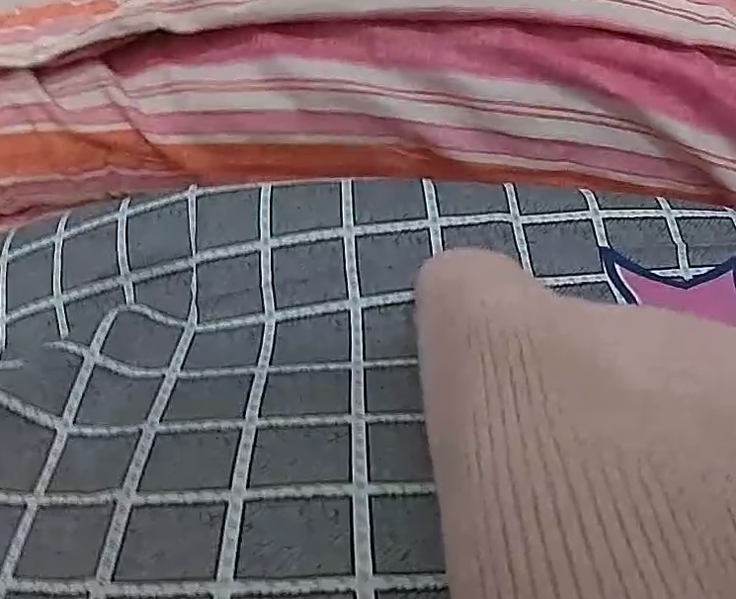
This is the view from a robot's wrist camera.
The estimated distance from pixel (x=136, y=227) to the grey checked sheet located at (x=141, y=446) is 6 in.
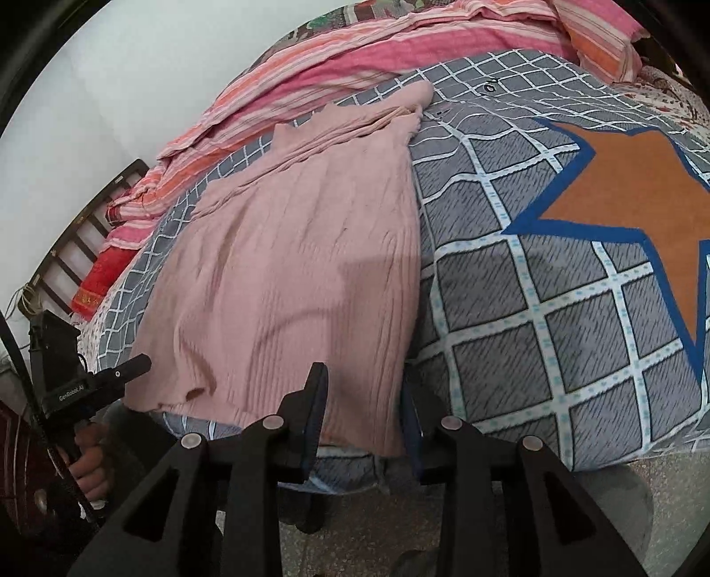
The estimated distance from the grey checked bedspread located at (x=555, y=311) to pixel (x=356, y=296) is 3 in.
